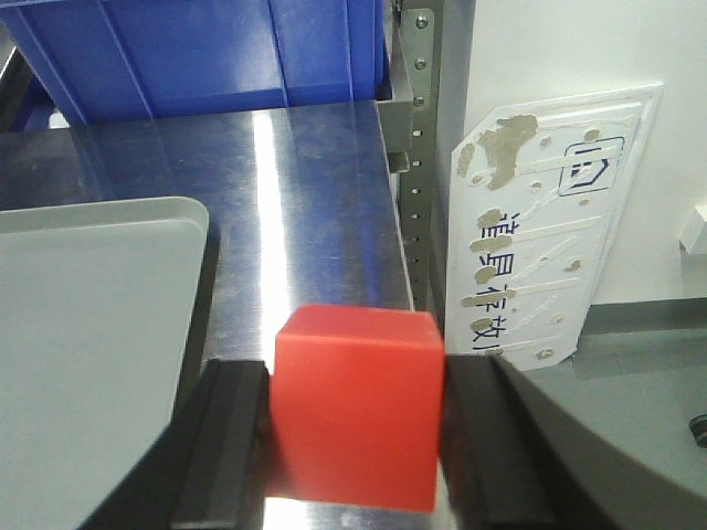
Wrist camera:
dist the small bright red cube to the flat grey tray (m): 0.29
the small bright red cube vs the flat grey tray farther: flat grey tray
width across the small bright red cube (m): 0.03
